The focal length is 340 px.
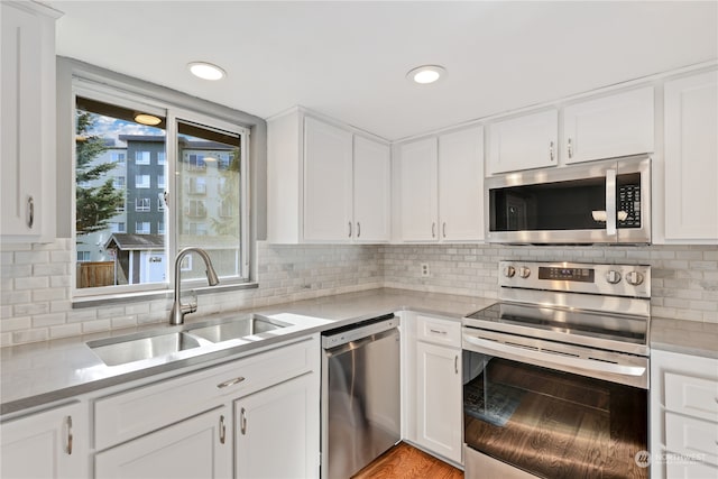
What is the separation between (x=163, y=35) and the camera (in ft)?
4.43

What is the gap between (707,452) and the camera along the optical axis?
1.30m

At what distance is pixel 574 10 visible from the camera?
3.96 feet

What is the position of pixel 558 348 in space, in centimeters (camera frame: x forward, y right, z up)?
(161, 94, -51)

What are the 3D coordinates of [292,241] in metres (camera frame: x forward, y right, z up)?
(2.15, -0.42, -0.01)

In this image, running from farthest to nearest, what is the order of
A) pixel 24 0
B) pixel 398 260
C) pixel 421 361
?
pixel 398 260
pixel 421 361
pixel 24 0

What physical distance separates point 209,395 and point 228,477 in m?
0.37

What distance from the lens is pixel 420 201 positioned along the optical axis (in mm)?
2594

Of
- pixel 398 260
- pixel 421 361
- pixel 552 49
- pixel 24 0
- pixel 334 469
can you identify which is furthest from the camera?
pixel 398 260

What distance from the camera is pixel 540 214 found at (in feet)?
6.45

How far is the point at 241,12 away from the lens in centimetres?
122

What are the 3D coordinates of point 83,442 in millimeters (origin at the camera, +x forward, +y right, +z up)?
(1064, -860, -634)

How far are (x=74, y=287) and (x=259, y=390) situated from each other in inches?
40.0

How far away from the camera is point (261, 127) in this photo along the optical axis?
2.30m

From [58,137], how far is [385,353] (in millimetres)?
1977

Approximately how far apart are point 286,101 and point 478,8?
117 cm

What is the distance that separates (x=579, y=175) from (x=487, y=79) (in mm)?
727

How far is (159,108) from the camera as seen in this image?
6.31 feet

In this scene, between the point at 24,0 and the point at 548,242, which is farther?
the point at 548,242

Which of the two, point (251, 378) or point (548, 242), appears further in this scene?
point (548, 242)

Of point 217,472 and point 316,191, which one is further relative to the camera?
point 316,191

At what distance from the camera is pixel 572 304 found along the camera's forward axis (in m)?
2.09

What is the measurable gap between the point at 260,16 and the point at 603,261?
7.23ft
